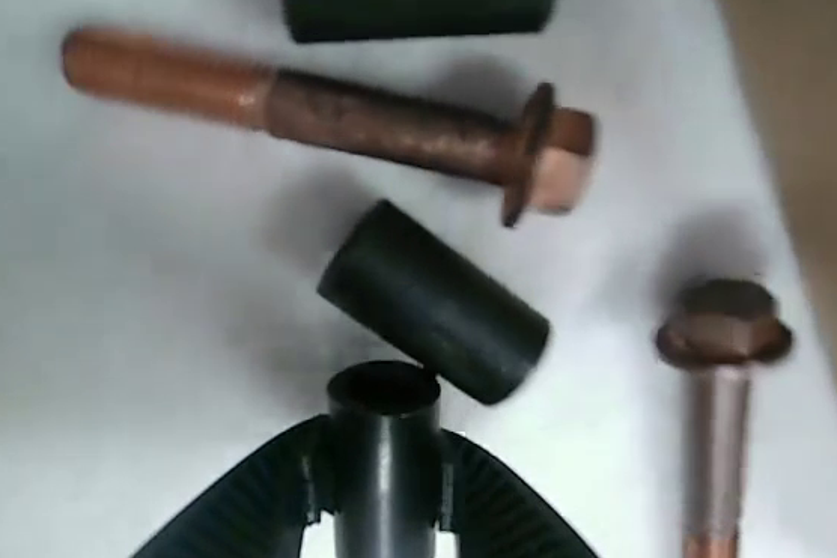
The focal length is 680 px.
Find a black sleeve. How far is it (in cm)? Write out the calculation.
Pixel: (386, 438)
Endpoints: (315, 473), (441, 473)
Apparent size = 441 - 315 = 126 px
Actual size ≈ 2.1 cm
Distance = focal length · actual size / apparent size = 680 · 2.1 / 126 = 11.3 cm
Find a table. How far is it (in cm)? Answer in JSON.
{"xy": [94, 286], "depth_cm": 11.5}
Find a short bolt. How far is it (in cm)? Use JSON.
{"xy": [718, 423], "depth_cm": 11.4}
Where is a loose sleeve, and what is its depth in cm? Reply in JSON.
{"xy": [432, 301], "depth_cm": 10.3}
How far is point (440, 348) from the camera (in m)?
0.106
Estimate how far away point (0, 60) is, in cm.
10.1
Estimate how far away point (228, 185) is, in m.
0.109
